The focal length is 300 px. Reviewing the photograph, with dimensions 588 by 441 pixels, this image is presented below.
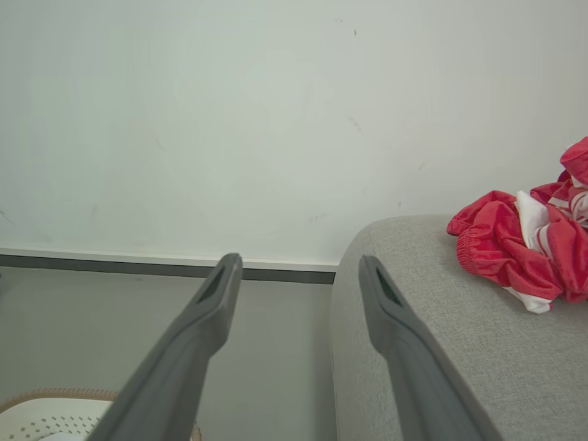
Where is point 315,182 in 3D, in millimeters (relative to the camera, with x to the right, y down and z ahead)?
(48, -89, 706)

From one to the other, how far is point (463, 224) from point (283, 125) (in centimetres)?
42.8

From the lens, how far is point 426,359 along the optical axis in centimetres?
6.6

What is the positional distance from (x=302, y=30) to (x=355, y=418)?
625 mm

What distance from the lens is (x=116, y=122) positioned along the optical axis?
672mm

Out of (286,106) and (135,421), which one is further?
(286,106)

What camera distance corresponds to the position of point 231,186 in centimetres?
72.4

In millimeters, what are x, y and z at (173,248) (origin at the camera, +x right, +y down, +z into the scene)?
(-325, 77, 816)

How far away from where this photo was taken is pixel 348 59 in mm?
589

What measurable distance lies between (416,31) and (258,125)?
34.7 cm

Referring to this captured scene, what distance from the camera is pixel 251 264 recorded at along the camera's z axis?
32.02 inches

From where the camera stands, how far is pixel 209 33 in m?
0.587

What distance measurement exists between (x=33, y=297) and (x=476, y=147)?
3.732 feet

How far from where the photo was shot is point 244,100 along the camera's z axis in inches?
25.08

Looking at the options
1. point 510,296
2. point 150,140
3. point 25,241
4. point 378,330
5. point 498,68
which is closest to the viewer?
point 378,330

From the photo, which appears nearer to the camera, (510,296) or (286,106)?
(510,296)

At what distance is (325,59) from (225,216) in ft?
1.356

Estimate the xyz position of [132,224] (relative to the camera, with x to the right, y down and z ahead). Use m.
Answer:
(-0.418, 0.011, 0.789)

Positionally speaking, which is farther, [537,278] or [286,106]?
[286,106]

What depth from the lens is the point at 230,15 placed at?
57.2 centimetres

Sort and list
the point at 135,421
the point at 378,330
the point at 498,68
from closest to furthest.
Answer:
1. the point at 135,421
2. the point at 378,330
3. the point at 498,68

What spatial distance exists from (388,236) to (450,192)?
36.9 cm

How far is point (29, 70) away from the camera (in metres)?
0.633
